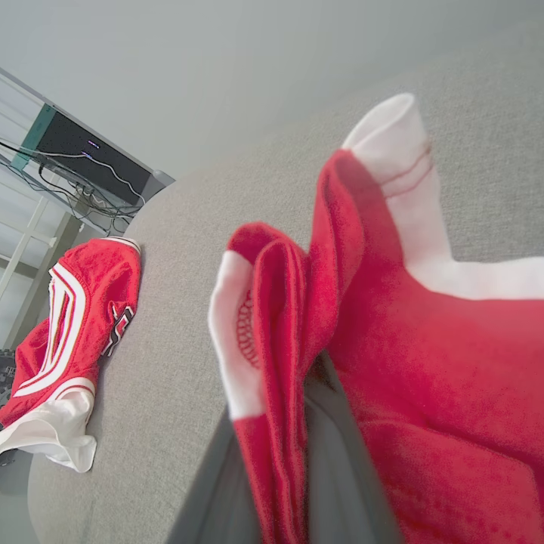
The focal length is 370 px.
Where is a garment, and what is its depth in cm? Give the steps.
Position in the image: (94, 285)
Opposite edges: (40, 453), (102, 238)
Size in pixels = sqrt((102 - 40)^2 + (453 - 238)^2) = 224 px
Actual size ≈ 24.1 cm
Depth = focal length * actual size / size in pixels = 370 * 24.1 / 224 = 39.8 cm
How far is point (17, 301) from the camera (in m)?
2.086
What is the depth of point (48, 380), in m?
0.383
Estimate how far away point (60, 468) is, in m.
0.368
